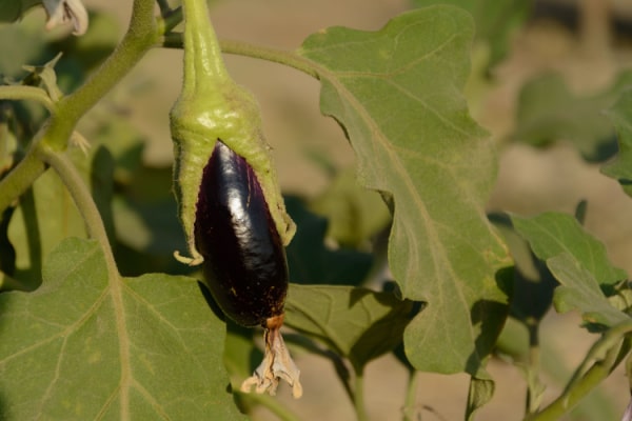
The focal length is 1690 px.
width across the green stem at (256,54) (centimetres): 0.4
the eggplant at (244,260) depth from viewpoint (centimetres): 48.5
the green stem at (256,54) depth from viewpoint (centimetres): 51.4
